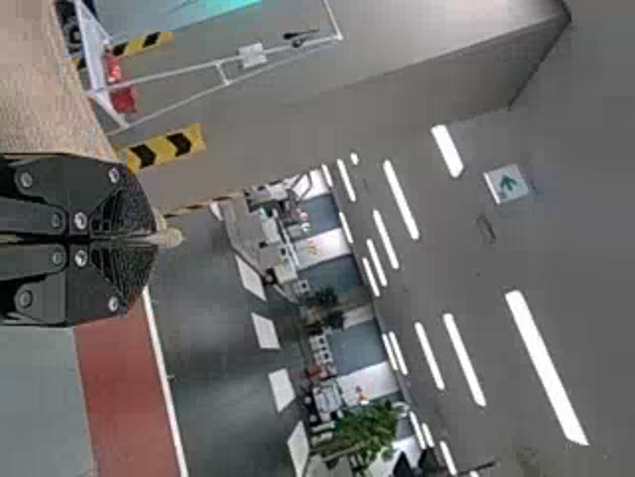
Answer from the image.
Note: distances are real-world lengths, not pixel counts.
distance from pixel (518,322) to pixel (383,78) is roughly two hundred sixty-three centimetres
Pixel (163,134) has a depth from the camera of two hundred ten centimetres.
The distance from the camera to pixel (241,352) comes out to five hundred five centimetres.
